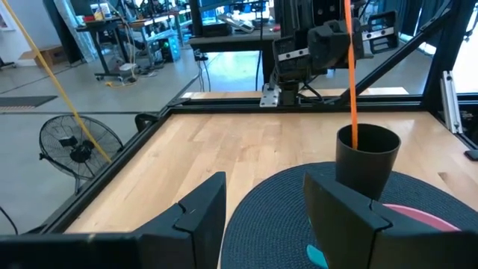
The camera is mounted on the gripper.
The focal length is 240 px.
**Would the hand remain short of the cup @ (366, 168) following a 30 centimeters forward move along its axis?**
No.

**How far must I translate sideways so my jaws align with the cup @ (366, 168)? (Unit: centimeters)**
14.5 centimeters right.

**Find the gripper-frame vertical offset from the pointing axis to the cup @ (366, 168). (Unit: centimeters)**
8.4 centimeters down.

